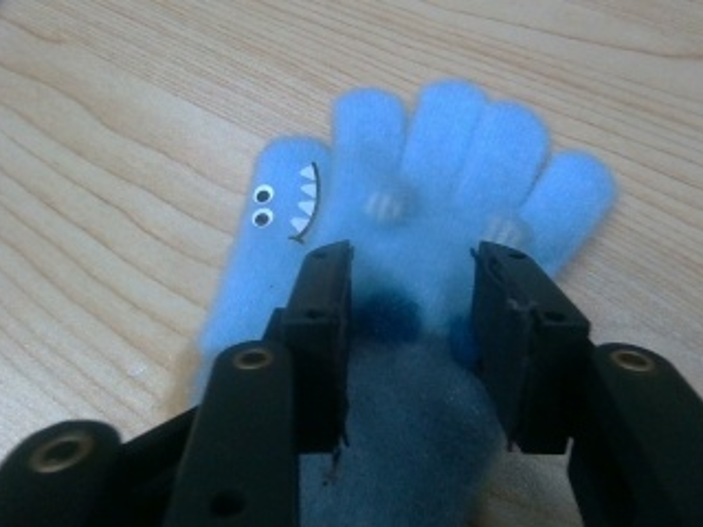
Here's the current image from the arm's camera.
From the camera's viewpoint, the closer of the spot at pixel x=572, y=218 and the spot at pixel x=150, y=31 is the spot at pixel x=572, y=218.
From the camera's viewpoint, the closer of the spot at pixel x=501, y=457 and the spot at pixel x=389, y=62 is the spot at pixel x=501, y=457.
From the camera's viewpoint, the closer of the spot at pixel x=543, y=310 and the spot at pixel x=20, y=301 is the spot at pixel x=543, y=310.
The spot at pixel x=47, y=304 appears at a camera distance of twelve centimetres.
In the real scene, the spot at pixel x=501, y=457 and the spot at pixel x=389, y=62 are separated by twelve centimetres, point to point.
The actual distance between the spot at pixel x=47, y=304 and the spot at pixel x=543, y=310 is close to twelve centimetres.
